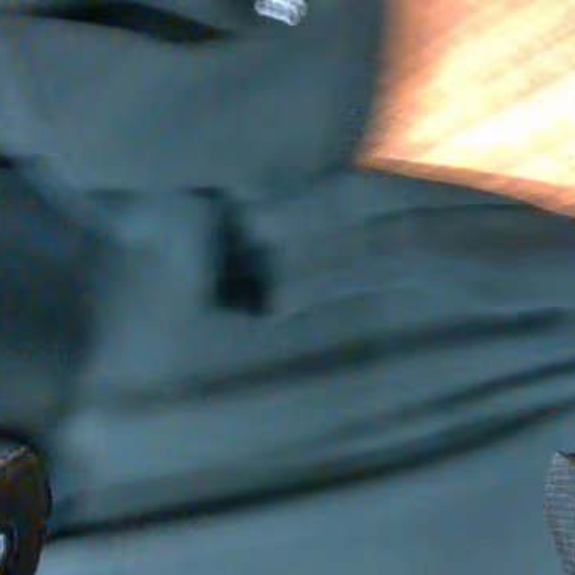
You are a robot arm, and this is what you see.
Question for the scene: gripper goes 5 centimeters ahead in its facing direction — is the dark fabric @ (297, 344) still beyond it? Yep
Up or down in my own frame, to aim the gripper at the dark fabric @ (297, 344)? Down
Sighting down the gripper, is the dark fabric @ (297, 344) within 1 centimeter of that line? Nope
